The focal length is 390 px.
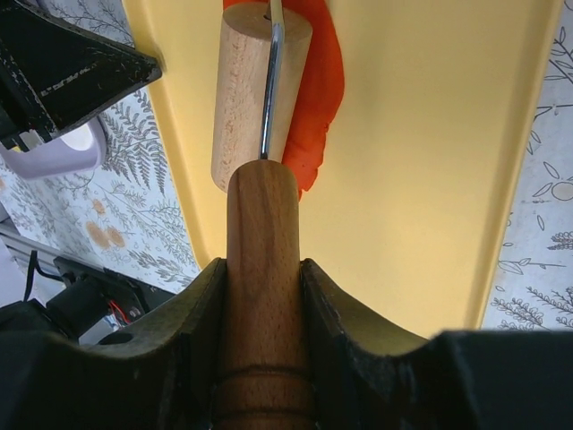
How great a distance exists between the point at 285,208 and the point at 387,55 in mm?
94

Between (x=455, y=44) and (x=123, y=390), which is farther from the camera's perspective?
(x=455, y=44)

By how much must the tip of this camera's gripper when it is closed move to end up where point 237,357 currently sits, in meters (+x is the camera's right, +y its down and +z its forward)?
(-0.005, 0.018, -0.047)

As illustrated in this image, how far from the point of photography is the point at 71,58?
0.209 meters

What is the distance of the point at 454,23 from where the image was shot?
0.531ft

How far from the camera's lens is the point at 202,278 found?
0.118 metres

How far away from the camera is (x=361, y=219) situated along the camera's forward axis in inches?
9.33

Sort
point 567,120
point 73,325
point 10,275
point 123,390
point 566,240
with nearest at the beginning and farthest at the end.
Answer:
point 123,390 < point 567,120 < point 566,240 < point 73,325 < point 10,275

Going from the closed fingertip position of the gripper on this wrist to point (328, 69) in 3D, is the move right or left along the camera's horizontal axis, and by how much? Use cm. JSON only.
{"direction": "right", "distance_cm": 2.9}

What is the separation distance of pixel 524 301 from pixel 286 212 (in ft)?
0.503

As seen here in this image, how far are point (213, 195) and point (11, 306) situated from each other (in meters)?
0.326

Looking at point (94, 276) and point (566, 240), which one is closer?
point (566, 240)

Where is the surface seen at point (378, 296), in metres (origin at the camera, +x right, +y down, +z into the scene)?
(0.061, 0.055, 0.263)

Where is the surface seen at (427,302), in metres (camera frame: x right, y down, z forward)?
(0.087, 0.054, 0.243)

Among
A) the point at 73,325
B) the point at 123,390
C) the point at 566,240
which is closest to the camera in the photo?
the point at 123,390

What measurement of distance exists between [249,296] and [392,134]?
0.408 ft

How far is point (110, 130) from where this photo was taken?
32.8 centimetres

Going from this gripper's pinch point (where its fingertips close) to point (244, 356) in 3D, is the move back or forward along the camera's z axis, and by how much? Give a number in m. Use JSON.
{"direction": "back", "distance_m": 0.047}

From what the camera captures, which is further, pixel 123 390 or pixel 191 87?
pixel 191 87

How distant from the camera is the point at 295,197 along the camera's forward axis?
0.151 meters

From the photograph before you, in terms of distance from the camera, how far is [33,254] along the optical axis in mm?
496

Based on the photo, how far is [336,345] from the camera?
0.224 feet

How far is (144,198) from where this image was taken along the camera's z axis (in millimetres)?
354

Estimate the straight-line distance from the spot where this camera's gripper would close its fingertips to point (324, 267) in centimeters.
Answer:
13.2

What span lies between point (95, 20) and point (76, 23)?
0.94 inches

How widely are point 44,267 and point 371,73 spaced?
0.641m

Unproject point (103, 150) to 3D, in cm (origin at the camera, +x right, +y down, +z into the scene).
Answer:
(-16.3, -5.8, 33.5)
